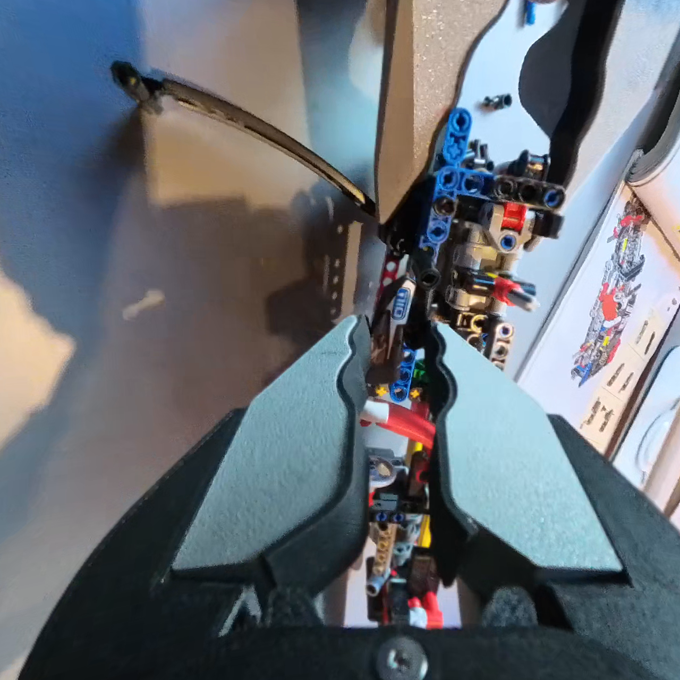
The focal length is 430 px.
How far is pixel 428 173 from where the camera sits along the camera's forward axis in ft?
0.47

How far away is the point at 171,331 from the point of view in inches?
7.83

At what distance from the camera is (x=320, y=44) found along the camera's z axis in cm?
19.4

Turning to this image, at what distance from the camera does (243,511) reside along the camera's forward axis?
0.240 ft

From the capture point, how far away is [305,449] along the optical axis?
8.5 cm

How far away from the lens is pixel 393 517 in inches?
6.97

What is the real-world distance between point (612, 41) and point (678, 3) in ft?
0.07

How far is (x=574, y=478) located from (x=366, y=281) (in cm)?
17.5

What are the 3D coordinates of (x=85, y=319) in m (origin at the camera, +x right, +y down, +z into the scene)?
(-0.096, -0.006, 0.184)

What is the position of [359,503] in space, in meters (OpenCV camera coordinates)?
(0.004, 0.031, 0.078)

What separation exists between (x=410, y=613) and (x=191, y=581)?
156 mm

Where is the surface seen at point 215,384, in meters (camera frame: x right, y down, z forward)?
(-0.057, 0.023, 0.214)

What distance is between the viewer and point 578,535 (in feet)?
0.20

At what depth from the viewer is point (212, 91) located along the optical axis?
18.1cm

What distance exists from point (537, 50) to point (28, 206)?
197 millimetres

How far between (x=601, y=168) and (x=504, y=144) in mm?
102

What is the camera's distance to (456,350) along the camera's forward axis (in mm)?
114
